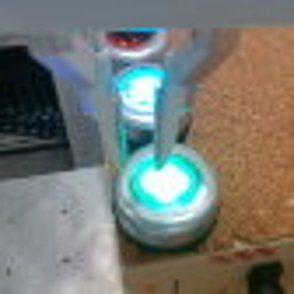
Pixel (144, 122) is 0.036 meters above the table.
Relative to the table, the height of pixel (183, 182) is 0.039 meters.
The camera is 0.233 meters above the table.
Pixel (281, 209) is 0.000 meters above the table.
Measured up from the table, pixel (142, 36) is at 0.040 meters.
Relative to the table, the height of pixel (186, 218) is 0.035 meters.
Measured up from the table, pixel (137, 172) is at 0.040 meters.
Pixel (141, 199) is 0.038 meters above the table.
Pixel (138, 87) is 0.044 meters above the table.
